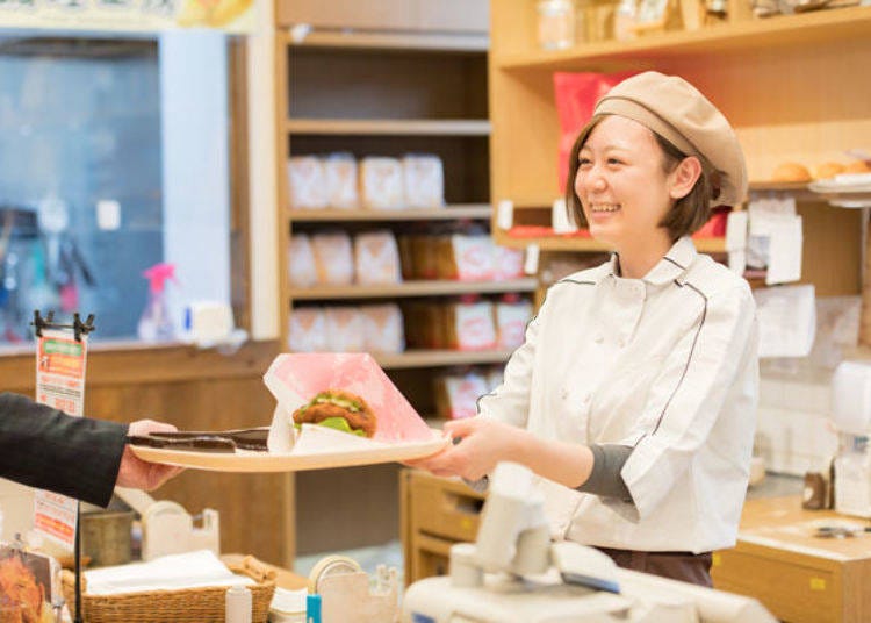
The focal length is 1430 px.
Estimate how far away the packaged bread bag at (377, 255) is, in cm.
546.1
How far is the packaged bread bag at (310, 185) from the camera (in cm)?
527.0
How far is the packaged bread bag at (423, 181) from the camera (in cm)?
553.1
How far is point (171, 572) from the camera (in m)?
2.533
